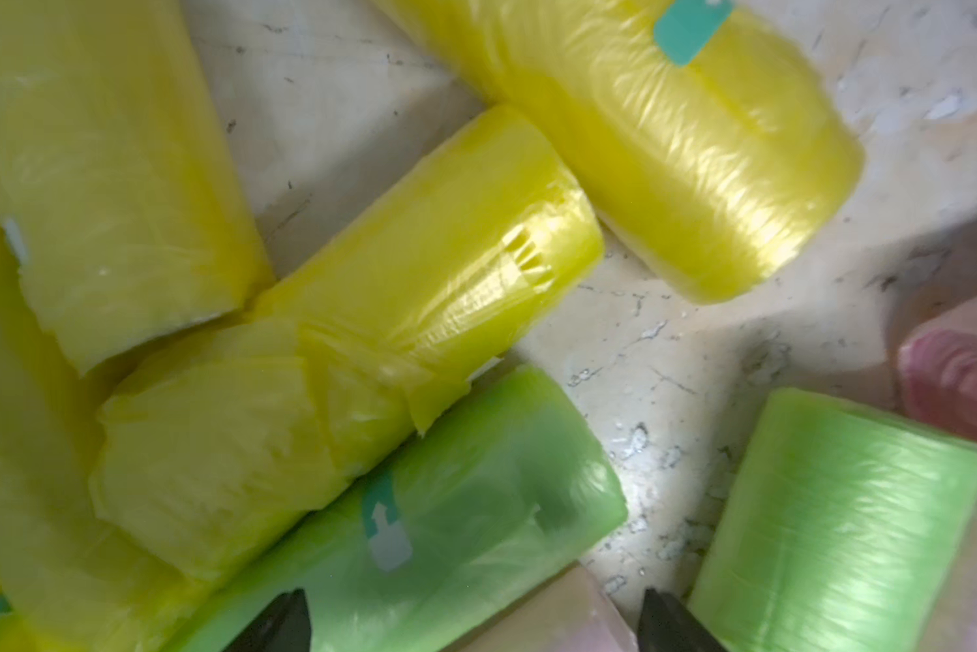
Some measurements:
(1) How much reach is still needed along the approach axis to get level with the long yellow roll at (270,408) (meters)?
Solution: 0.021 m
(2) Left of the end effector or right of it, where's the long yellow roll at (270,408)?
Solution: left
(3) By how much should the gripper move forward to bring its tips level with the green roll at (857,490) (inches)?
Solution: 0.8 in
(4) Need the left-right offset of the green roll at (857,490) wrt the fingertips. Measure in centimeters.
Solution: right 9.1 cm
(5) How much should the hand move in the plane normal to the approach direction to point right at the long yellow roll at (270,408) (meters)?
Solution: left 0.047 m; up 0.037 m
